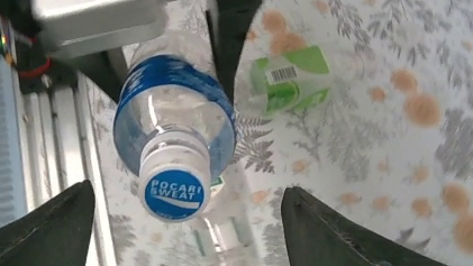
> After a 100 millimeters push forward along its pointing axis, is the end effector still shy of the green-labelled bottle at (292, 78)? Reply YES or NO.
YES.
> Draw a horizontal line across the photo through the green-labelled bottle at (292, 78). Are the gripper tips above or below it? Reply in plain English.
In the photo, the gripper tips are below the green-labelled bottle at (292, 78).
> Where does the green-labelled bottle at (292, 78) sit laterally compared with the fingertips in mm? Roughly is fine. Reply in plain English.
For the fingers to line up with the green-labelled bottle at (292, 78), the hand should shift 108 millimeters right.
